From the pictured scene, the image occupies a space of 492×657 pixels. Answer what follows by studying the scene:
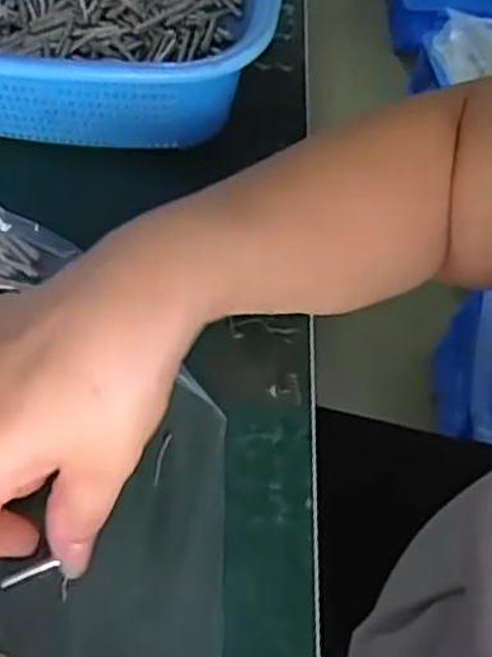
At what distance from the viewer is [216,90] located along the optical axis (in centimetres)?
37.0

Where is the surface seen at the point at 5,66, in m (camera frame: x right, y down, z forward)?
(-0.115, -0.124, 0.354)

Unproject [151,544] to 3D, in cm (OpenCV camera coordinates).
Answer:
(-4.1, 9.2, 31.7)

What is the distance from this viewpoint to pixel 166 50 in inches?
18.12

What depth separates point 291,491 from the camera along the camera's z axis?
0.330 m

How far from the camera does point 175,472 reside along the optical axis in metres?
0.329

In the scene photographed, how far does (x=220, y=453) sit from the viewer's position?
0.332 meters

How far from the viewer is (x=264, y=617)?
0.994ft

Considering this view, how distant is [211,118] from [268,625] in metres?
0.245

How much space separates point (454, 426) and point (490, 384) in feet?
0.363

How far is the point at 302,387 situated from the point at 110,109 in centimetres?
17.3

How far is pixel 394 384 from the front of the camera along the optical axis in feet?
3.953

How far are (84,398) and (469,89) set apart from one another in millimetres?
248

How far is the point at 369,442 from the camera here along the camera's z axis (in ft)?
2.030

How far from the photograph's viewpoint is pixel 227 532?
320 millimetres

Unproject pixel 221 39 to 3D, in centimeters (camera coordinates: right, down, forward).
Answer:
(-1.7, -17.3, 46.8)

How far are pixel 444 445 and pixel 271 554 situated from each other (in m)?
0.334
